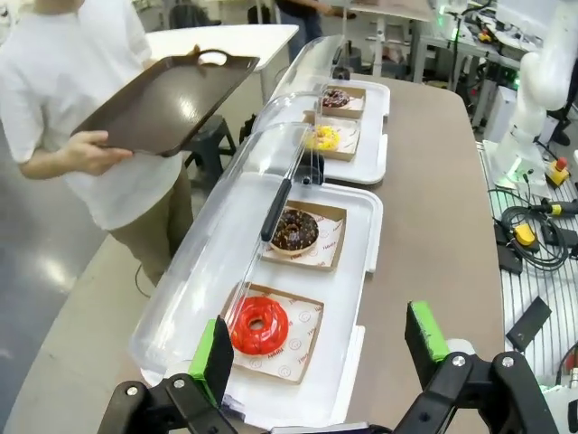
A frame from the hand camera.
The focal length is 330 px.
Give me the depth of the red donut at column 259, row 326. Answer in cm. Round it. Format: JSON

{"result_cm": 47}

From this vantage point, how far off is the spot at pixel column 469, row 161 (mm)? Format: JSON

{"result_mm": 739}

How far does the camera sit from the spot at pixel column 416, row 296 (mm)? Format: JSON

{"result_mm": 535}

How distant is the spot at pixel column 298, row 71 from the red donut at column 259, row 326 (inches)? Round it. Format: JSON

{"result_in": 22}

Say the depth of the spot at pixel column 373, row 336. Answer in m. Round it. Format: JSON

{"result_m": 0.49}

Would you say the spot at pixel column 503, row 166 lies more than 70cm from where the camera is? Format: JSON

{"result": true}

